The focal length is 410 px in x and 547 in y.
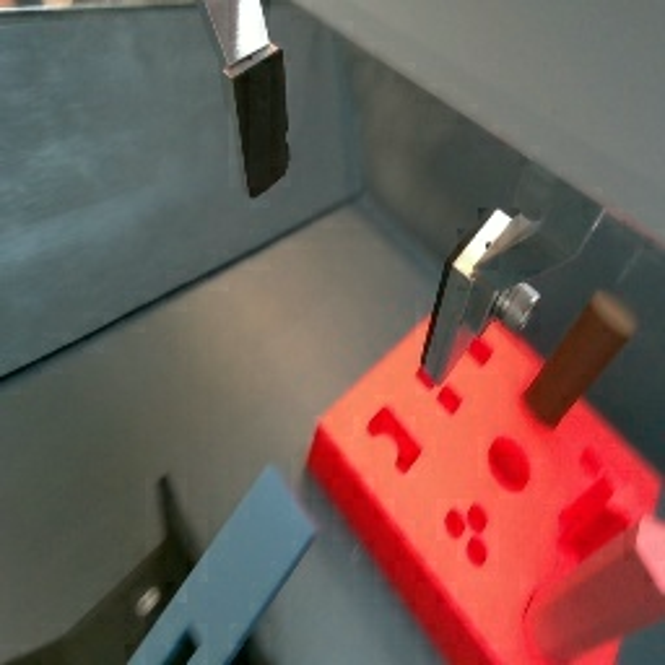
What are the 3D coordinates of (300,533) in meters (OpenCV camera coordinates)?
(-0.013, 0.080, 0.215)

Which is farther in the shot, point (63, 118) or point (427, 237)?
point (427, 237)

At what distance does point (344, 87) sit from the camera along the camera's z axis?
58.3 cm

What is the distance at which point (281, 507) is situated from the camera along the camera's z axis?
0.725 feet

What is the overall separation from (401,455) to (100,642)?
0.776 feet

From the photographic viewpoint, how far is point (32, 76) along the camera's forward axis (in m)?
0.344

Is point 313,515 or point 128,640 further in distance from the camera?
point 313,515

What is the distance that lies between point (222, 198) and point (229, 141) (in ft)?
0.171

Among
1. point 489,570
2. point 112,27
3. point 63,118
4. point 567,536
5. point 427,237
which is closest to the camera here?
point 489,570

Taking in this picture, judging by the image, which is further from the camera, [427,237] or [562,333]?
[427,237]

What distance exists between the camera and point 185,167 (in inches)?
16.83

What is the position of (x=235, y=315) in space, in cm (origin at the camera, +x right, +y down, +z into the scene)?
(-9.4, -1.3, 42.4)

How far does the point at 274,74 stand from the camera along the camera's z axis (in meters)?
0.142

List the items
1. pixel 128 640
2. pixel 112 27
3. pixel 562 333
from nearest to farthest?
pixel 128 640 → pixel 112 27 → pixel 562 333

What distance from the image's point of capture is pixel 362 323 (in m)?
0.462

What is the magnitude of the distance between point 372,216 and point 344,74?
16.2 cm

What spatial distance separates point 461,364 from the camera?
390 mm

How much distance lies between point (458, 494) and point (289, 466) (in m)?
0.139

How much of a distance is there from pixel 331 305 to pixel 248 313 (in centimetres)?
9.6

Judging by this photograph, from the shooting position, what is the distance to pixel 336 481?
328mm

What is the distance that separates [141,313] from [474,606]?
0.345m

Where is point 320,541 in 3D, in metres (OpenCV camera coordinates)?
(-0.003, 0.125, 0.323)

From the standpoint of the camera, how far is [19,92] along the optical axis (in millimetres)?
338
